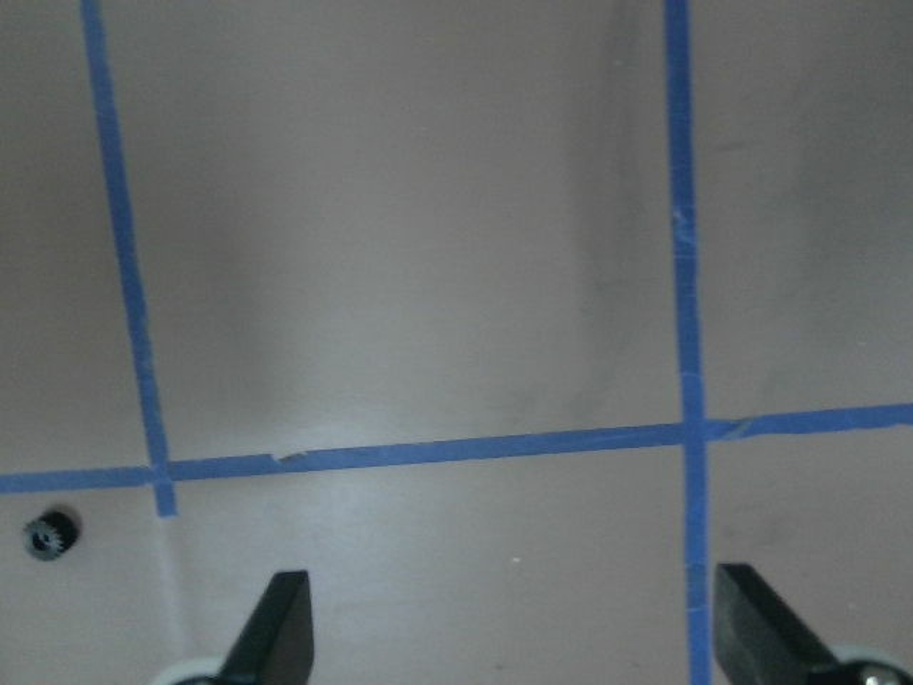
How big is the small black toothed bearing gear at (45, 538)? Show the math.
Real size ≈ 2.8 cm
Edge pixels: (27, 551), (73, 520)
Size in pixels = √((73 − 27)² + (551 − 520)²) = 55 px
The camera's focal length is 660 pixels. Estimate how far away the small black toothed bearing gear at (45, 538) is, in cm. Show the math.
Distance from the camera = focal length × real size / size in pixels = 660 × 2.8 / 55 = 33.6 cm
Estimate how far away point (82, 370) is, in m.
0.310
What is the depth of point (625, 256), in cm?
28.3
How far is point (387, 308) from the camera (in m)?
0.295
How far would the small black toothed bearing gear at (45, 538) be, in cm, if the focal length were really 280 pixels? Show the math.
Distance from the camera = focal length × real size / size in pixels = 280 × 2.8 / 55 = 14.3 cm
